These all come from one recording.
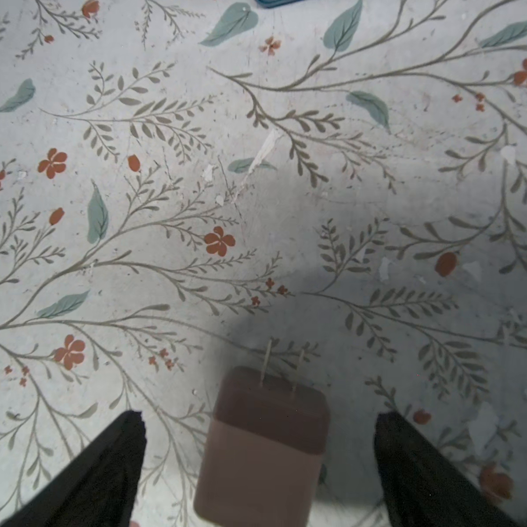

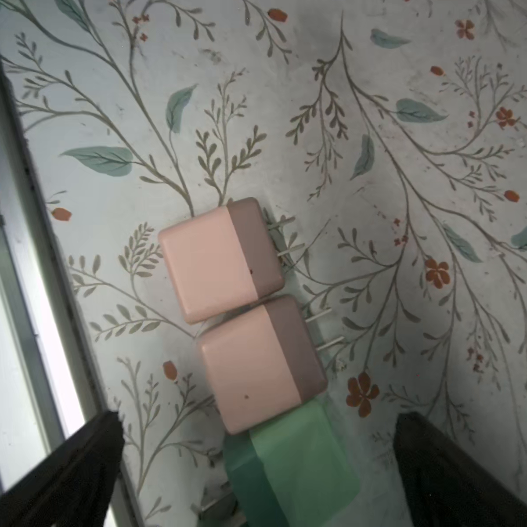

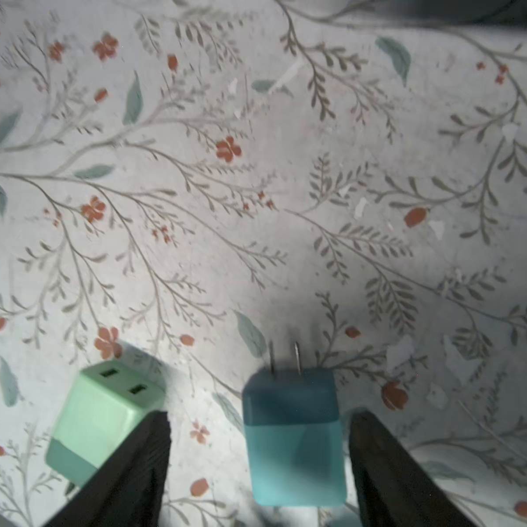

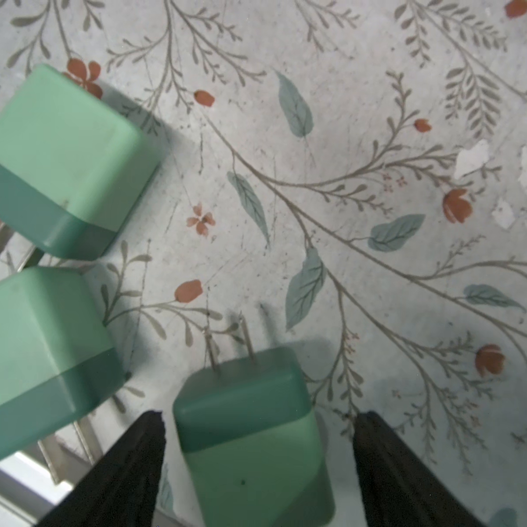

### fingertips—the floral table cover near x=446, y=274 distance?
86 mm from the fingertips.

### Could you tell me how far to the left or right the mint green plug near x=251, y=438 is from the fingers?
Roughly 5 mm to the left.

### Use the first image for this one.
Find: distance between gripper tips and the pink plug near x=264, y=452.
Looks like 15 mm.

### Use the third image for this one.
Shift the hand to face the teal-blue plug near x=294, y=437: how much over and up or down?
That's 11 mm to the right and 24 mm down.

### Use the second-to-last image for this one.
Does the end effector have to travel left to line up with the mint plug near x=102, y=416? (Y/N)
Y

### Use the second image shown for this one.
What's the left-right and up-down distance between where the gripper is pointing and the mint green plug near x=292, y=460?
You'd go 10 mm to the right and 35 mm down.

